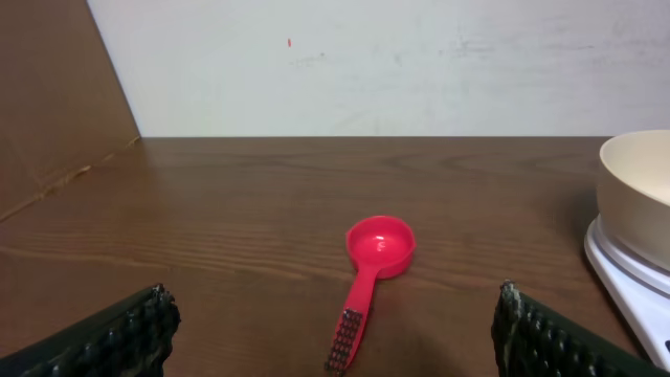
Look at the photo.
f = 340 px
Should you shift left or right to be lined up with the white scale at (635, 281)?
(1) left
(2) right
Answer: 2
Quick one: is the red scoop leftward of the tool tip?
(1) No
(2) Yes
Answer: 1
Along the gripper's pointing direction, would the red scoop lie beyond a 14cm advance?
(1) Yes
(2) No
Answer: 1
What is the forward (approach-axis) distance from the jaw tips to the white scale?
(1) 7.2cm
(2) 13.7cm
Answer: 2
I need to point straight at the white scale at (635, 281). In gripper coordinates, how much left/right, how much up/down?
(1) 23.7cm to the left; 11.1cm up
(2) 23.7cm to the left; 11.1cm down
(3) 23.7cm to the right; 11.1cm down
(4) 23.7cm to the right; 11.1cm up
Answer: 3
